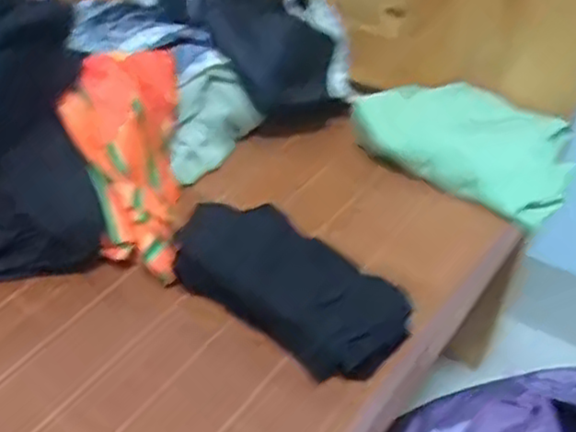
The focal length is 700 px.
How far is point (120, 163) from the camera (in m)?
0.620
